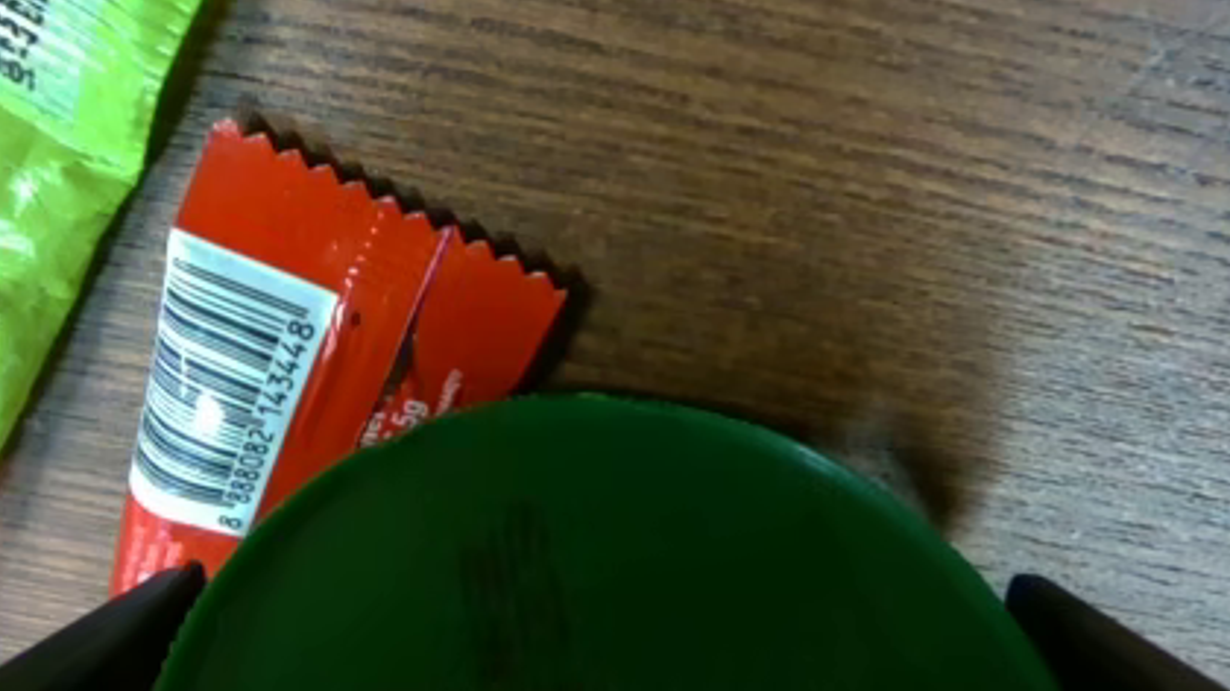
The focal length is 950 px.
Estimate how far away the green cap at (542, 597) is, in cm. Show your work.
Actual size ~ 6.3 cm
Edges: (203, 597), (991, 597)
Size in the image = 991 - 203 = 788 px
Depth = focal length * actual size / size in the image = 950 * 6.3 / 788 = 7.6 cm
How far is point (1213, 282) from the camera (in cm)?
8.3
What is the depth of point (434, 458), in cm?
8.3
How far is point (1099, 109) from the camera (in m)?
0.076
